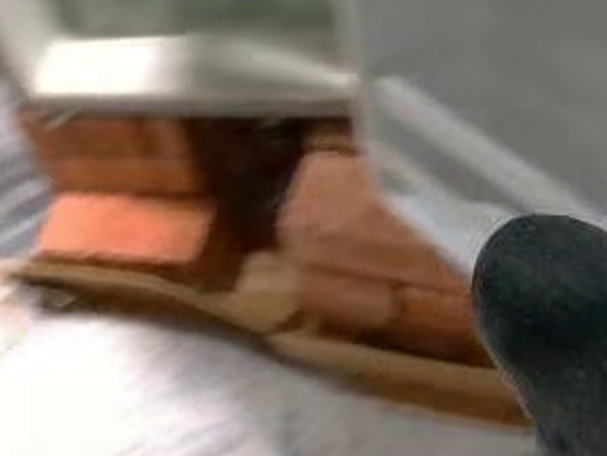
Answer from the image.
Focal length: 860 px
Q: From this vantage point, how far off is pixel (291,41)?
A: ~86.6 centimetres.
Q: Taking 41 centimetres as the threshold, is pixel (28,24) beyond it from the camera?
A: Yes.
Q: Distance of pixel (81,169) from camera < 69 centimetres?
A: No.
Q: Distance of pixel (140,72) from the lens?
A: ~87.8 centimetres.
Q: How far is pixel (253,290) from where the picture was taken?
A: ~98.3 centimetres.
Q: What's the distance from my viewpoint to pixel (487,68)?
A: ~53.2 centimetres.
